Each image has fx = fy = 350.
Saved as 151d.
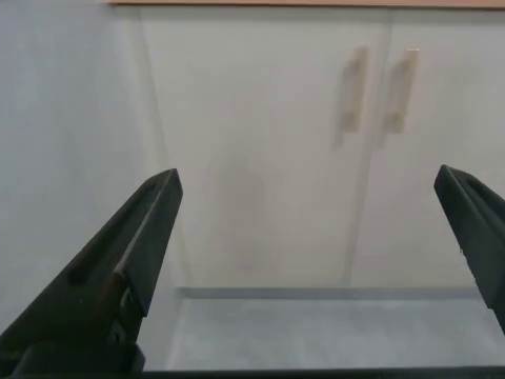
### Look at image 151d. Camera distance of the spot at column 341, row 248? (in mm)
801 millimetres

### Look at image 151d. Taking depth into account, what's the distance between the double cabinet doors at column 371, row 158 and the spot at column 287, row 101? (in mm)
206 millimetres

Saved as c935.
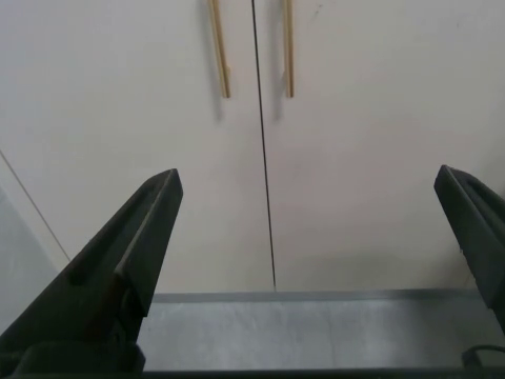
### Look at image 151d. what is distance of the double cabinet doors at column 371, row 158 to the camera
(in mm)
665 millimetres

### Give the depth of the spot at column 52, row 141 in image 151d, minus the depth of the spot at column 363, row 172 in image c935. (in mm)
-70 millimetres

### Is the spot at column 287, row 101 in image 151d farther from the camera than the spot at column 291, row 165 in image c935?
Yes

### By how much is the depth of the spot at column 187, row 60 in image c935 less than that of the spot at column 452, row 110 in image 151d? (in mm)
169 millimetres

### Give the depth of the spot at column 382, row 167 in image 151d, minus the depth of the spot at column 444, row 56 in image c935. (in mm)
271 millimetres

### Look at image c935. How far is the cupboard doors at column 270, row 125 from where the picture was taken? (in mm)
481 millimetres

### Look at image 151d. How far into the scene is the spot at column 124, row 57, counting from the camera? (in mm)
588 millimetres

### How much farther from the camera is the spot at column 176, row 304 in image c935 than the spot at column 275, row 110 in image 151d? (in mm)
212 millimetres

